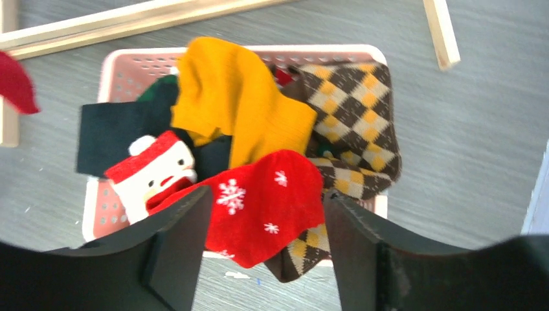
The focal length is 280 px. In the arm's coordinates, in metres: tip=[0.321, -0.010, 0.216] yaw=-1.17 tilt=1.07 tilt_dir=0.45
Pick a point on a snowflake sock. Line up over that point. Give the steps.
Snowflake sock: pixel (259, 214)
Where the gripper would land: (275, 199)
Offset right in the picture ≈ -0.011 m
Offset up in the picture ≈ -0.011 m
Picture right, in the arm's axes = (cos(yaw), sin(yaw)) = (cos(-1.17), sin(-1.17)) = (0.390, -0.921)
Picture up, in the arm's axes = (-sin(yaw), cos(yaw)) = (0.921, 0.390)
Move = offset right × picture right + offset up × picture up = -0.011 × (0.390, -0.921) + (-0.011) × (0.921, 0.390) = (-0.014, 0.006) m
Target = tip + move = (0.321, -0.010) + (-0.014, 0.006) = (0.307, -0.004) m
Distance to move = √((-0.014)² + 0.006²) = 0.015 m
Lined up to begin with (within 0.02 m)? 0.015 < 0.02, so yes
